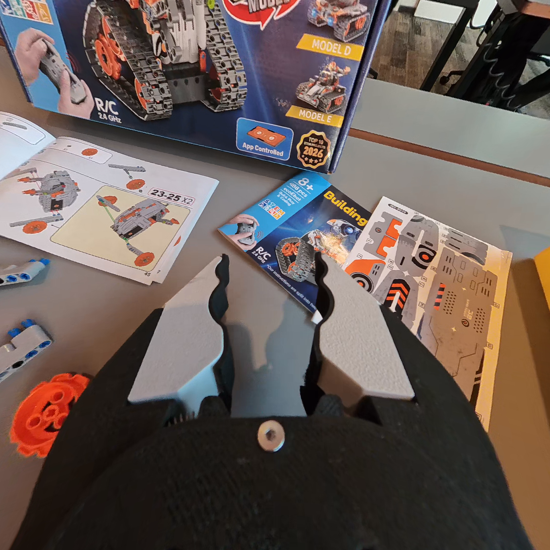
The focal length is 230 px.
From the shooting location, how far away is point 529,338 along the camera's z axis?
0.183 meters

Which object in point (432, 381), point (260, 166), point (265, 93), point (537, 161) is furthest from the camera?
point (537, 161)

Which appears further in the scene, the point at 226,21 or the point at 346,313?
the point at 226,21

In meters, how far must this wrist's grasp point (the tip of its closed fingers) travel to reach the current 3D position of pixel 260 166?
0.151

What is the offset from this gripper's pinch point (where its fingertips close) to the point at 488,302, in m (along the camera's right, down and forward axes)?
(0.183, 0.036, 0.042)

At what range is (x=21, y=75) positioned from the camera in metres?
0.223

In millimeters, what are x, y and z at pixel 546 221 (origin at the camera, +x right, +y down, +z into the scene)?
(293, -58, 249)

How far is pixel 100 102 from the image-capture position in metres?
0.224

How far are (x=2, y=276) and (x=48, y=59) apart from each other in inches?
8.09

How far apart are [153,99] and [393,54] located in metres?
3.108

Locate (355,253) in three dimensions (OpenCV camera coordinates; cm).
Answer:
(7.2, -2.0, 20.7)

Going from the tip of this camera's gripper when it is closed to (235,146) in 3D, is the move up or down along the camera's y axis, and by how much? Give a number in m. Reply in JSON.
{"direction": "up", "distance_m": 0.112}

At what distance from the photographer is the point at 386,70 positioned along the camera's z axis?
2.064 meters

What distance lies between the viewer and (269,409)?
0.483 ft

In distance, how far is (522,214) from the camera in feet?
0.825

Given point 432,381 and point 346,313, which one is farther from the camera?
point 346,313

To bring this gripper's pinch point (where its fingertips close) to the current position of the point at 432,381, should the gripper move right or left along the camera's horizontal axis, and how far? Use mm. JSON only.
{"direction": "right", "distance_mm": 46}

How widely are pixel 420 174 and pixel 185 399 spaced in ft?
1.057

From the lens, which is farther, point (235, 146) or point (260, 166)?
point (260, 166)

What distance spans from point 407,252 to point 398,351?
0.167m

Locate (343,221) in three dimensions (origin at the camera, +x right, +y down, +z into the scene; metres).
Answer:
(0.067, -0.052, 0.224)

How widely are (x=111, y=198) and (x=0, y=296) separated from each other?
0.363 feet

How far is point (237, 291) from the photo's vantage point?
18.4 cm

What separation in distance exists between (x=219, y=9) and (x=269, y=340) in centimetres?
24.5

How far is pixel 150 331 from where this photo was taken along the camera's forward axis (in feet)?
0.266

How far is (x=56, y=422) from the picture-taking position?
0.417ft

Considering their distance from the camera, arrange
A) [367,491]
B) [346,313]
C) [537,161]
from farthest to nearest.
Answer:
1. [537,161]
2. [346,313]
3. [367,491]
